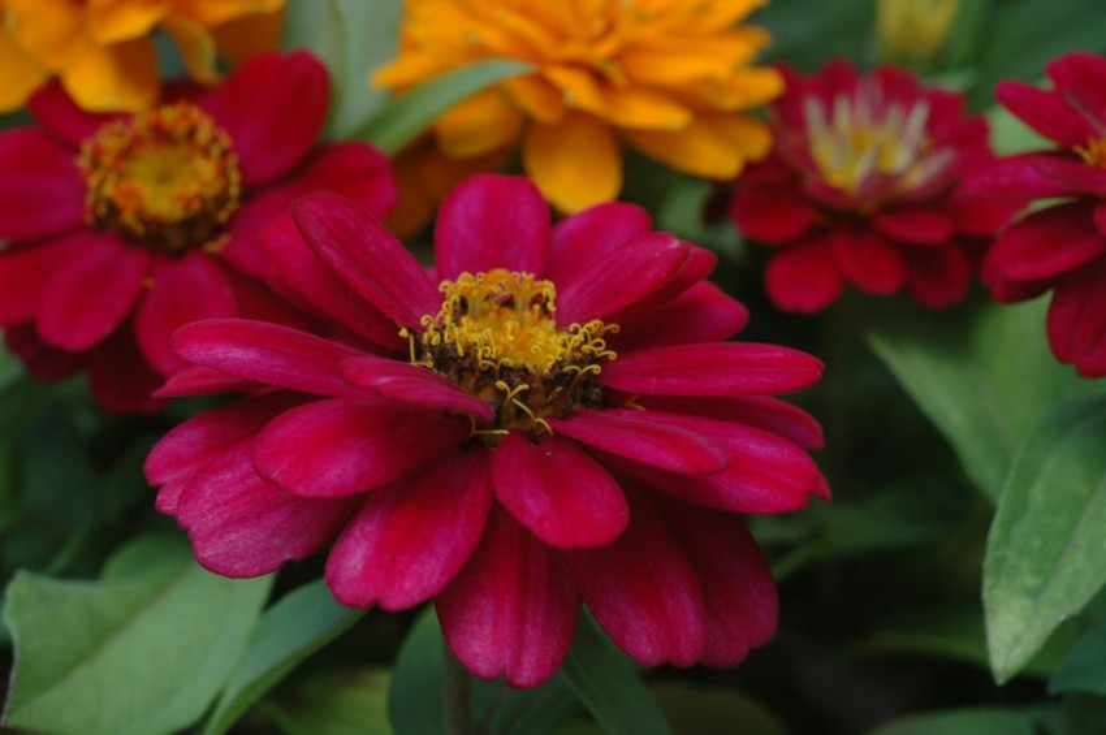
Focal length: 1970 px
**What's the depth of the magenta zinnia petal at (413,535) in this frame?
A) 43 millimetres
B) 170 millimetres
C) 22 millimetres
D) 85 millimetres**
B

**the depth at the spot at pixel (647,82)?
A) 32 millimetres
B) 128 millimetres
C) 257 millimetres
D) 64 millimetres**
C

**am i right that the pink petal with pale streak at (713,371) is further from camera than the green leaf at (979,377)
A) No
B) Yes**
A

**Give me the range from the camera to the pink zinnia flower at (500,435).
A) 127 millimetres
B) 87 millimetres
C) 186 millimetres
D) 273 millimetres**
C

